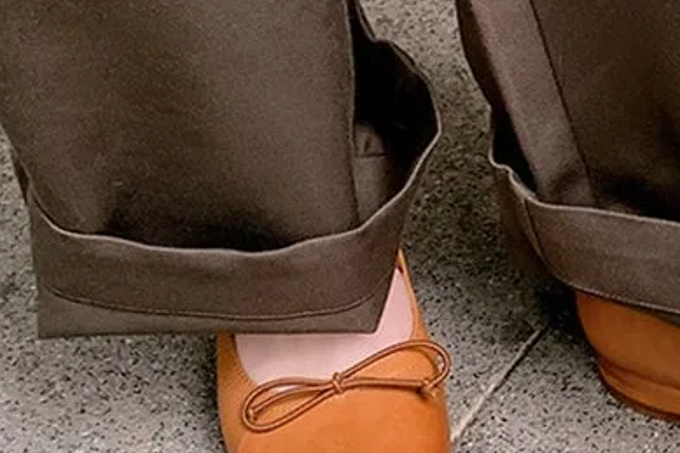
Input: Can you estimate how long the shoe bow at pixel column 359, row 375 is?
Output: approx. 0.078 m
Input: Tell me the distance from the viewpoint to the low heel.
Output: approx. 1.030 m
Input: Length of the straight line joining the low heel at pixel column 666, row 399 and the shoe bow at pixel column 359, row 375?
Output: approx. 0.114 m
